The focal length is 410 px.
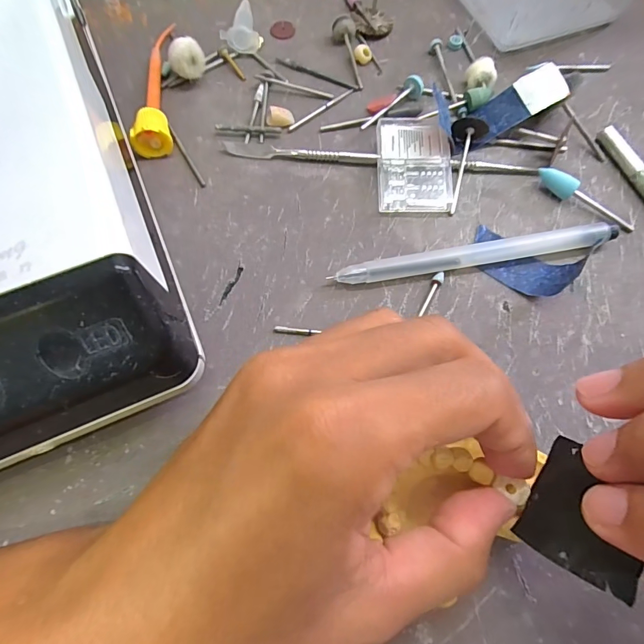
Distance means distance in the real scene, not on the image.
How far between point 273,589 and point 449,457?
69mm

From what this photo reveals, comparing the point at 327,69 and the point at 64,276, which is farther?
the point at 327,69

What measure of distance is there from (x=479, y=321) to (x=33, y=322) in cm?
15.6

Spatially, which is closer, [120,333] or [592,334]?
[120,333]

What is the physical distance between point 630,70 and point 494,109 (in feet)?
0.311

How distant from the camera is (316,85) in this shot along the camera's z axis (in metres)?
0.217

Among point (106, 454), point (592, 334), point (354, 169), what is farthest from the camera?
point (354, 169)

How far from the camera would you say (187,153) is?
200 mm

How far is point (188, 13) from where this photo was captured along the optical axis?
0.778 ft

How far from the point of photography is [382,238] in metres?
0.188

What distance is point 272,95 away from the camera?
214 mm

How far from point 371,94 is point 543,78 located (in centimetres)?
8.2

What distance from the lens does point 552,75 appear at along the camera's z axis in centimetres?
19.4

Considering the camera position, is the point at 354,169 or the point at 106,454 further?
the point at 354,169

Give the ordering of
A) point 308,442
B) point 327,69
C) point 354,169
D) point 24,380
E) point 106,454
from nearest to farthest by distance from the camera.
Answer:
point 308,442, point 24,380, point 106,454, point 354,169, point 327,69

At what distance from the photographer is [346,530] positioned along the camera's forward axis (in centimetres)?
8.7

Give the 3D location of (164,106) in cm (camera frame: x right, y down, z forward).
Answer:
(-8.1, -11.1, 21.1)

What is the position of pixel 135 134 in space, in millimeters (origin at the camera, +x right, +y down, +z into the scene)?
(-86, -86, 190)

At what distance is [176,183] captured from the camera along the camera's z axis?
0.196 metres

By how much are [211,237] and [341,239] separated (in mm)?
59

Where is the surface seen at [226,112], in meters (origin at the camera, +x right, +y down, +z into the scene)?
(-0.049, -0.107, 0.210)

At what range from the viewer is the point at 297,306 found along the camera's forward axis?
0.175m
